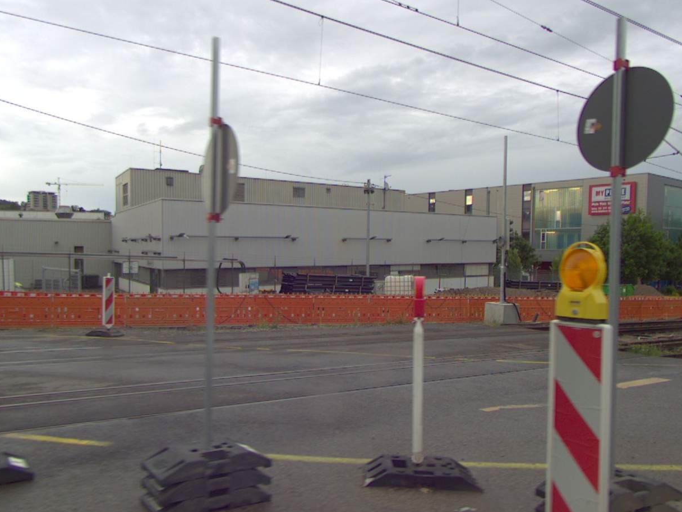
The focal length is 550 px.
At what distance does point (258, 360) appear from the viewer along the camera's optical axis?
28.9ft

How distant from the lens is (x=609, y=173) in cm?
323

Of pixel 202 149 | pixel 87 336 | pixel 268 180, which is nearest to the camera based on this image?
pixel 202 149

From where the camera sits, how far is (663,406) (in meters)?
6.88

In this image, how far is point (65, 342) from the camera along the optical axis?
32.6 feet

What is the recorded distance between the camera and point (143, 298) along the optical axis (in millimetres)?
17203

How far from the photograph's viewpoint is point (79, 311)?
60.4 feet

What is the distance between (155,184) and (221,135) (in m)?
48.5

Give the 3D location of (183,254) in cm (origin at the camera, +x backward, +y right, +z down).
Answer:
(-2990, -876, -8)

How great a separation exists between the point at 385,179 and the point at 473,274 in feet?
55.0

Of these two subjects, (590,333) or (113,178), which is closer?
(590,333)

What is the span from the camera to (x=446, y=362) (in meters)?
9.49

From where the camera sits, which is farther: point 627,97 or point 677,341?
point 677,341

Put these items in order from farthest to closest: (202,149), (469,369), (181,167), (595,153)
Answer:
(181,167), (469,369), (202,149), (595,153)

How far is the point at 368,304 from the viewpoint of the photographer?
20.6m

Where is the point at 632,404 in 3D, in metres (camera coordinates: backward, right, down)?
(-6.99, 3.46, 1.72)

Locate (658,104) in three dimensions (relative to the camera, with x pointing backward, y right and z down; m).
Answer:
(-3.35, 1.76, -0.81)

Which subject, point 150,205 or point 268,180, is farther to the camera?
point 268,180

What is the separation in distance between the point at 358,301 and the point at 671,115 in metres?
17.8

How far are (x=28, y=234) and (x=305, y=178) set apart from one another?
2823 centimetres

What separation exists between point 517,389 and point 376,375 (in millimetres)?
1879

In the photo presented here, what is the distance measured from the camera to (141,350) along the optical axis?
939 cm

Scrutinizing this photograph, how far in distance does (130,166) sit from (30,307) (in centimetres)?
3210
